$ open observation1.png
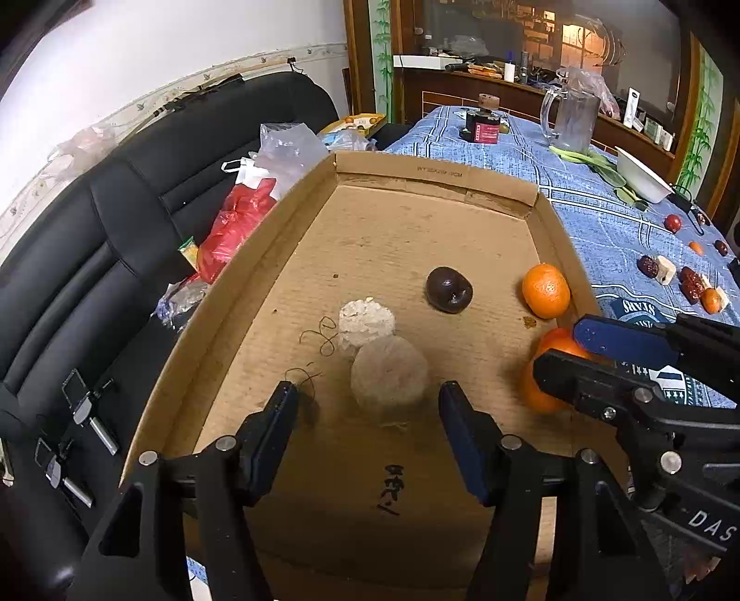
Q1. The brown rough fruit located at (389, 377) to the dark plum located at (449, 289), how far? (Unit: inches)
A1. 2.7

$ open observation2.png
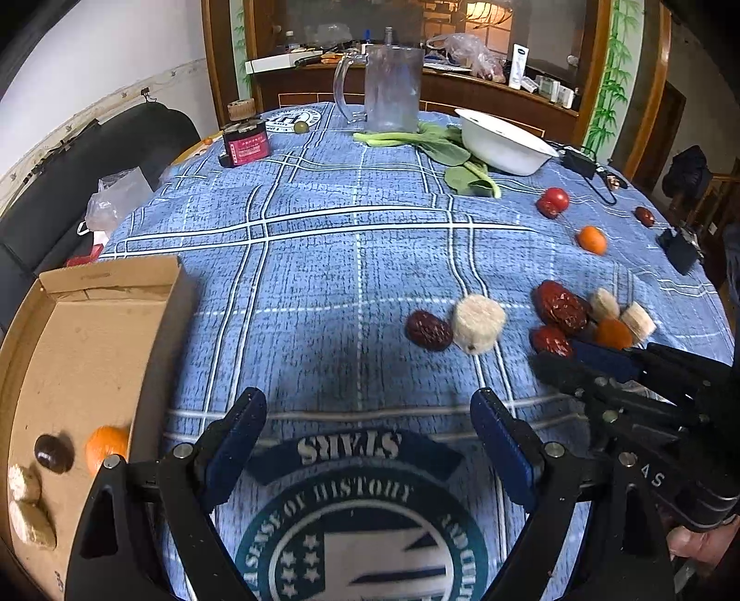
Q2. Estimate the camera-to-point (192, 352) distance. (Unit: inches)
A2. 5.9

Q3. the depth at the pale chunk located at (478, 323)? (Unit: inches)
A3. 5.7

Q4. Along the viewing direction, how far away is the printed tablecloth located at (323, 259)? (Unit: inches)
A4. 7.9

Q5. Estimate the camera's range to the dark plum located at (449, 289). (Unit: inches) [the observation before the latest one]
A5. 5.9

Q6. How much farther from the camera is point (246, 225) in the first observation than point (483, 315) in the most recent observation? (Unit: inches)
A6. 14.1

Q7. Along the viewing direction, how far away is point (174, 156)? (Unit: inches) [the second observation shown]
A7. 30.8

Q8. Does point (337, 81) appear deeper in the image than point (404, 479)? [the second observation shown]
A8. Yes

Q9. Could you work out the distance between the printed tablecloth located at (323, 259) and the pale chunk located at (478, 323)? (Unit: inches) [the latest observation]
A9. 4.6

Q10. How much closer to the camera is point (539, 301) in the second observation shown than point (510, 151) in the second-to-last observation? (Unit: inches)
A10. 6.4

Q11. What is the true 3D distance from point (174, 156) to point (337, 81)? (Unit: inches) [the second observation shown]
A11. 36.4

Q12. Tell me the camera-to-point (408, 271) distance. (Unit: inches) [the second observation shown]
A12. 7.8

